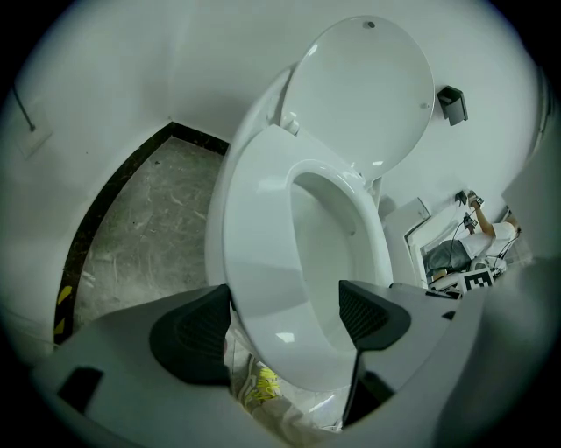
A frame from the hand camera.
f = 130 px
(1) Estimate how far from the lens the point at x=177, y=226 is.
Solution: Maybe 424 mm.
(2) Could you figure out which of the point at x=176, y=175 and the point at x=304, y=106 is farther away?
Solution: The point at x=176, y=175 sits farther back.
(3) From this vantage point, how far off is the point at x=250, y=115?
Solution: The depth is 172 mm.
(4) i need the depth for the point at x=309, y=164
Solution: I'd say 227 mm.
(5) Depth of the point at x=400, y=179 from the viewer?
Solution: Maybe 720 mm.
